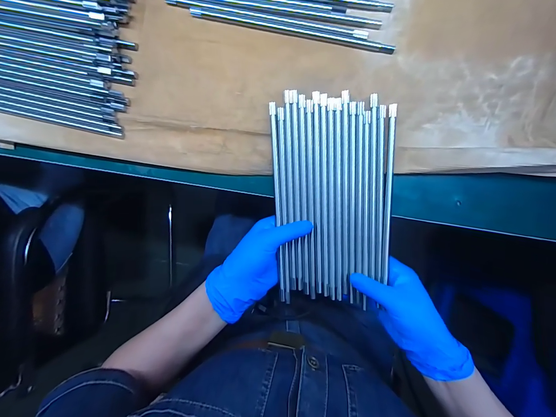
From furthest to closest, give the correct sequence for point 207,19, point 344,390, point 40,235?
point 40,235 > point 207,19 > point 344,390

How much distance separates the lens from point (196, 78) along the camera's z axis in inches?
12.50

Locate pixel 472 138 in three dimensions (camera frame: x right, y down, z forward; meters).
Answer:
(0.219, -0.079, 0.302)

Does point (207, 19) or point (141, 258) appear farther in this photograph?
point (141, 258)

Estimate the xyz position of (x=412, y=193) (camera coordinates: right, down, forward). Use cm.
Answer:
(16.1, -1.8, 32.0)

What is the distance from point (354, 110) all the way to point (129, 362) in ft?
1.296

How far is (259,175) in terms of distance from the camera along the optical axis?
32.5 centimetres

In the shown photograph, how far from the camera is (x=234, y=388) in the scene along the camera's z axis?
9.20 inches

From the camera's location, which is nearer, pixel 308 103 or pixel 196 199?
pixel 308 103

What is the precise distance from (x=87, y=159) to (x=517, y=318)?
94.5 centimetres

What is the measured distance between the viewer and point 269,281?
0.311 meters

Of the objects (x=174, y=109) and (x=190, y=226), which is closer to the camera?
(x=174, y=109)

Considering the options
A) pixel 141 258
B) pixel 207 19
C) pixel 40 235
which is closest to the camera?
pixel 207 19

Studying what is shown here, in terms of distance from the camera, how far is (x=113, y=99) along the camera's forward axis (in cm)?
32.3

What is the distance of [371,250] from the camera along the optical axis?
0.321 meters

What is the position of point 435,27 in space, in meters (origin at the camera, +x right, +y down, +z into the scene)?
(0.171, -0.197, 0.292)

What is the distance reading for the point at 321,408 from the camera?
0.783ft

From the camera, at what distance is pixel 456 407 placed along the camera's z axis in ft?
0.984

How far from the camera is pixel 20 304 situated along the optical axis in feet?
1.626

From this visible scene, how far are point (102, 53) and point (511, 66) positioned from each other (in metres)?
0.454

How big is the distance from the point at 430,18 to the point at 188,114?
0.290 m

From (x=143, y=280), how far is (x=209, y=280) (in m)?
0.905

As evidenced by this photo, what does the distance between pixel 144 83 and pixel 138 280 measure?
0.922 m
